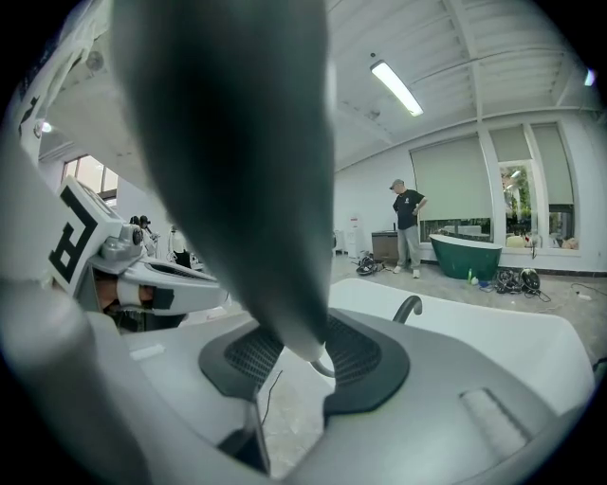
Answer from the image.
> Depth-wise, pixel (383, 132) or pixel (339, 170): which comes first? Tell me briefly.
Pixel (383, 132), I think.
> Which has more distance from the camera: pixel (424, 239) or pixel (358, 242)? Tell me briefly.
Looks like pixel (358, 242).
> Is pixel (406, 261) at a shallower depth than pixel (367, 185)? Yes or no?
Yes
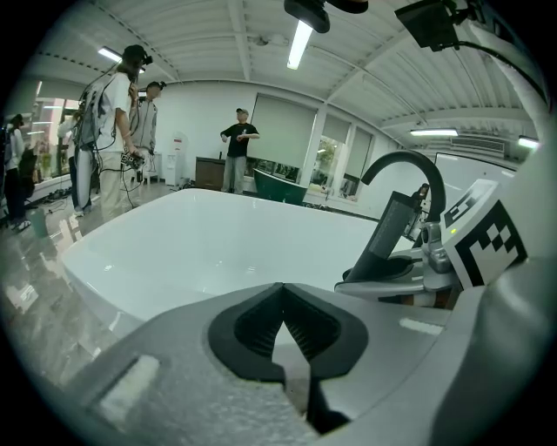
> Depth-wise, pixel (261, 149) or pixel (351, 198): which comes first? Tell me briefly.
Pixel (261, 149), I think.
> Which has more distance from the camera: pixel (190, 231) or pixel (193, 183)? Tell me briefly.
Looks like pixel (193, 183).
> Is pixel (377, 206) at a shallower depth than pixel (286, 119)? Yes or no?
No
